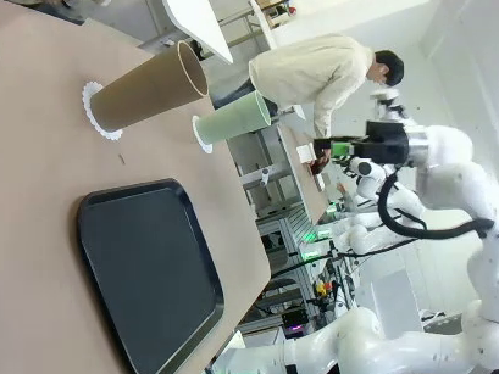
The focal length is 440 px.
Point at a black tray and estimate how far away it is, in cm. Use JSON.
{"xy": [140, 240], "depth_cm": 63.2}
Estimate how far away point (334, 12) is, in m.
3.823
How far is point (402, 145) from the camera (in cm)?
77.6
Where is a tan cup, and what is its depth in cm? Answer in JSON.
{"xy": [167, 82], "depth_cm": 56.2}
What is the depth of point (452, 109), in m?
4.241
